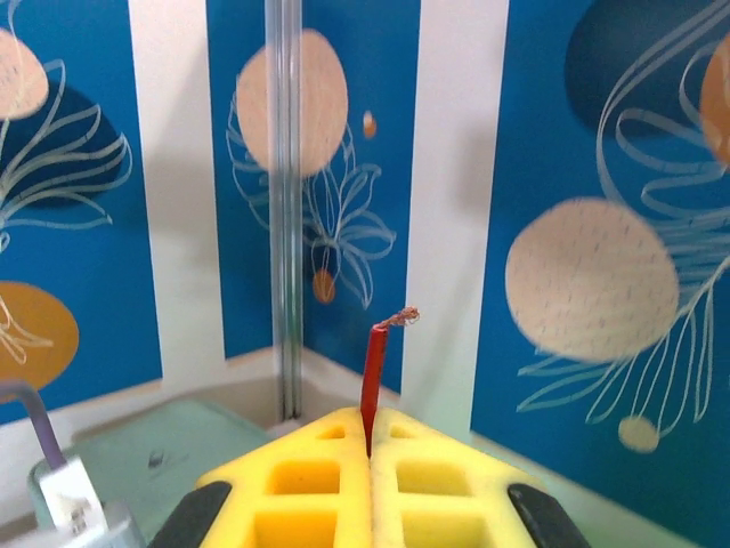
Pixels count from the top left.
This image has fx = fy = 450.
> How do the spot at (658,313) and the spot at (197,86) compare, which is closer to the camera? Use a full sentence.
In this photo, of the spot at (658,313) and the spot at (197,86), the one closer to the camera is the spot at (658,313).
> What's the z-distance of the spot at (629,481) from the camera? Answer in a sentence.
The camera's distance to the spot at (629,481) comes out to 45.5 cm.
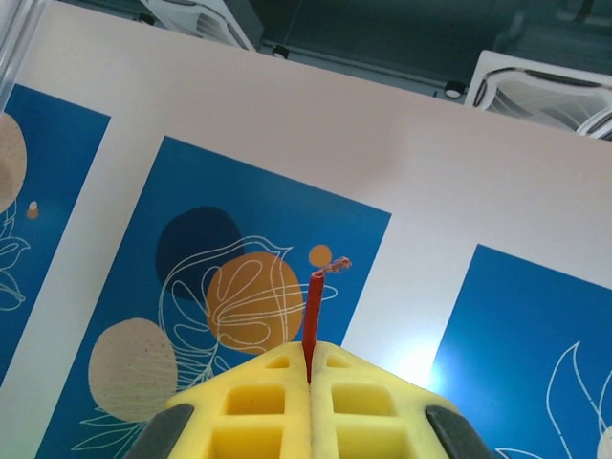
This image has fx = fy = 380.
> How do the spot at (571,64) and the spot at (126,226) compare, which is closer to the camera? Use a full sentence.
In this photo, of the spot at (571,64) and the spot at (126,226), the one closer to the camera is the spot at (126,226).
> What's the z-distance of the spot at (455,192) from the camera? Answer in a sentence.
The camera's distance to the spot at (455,192) comes out to 53.2 cm.
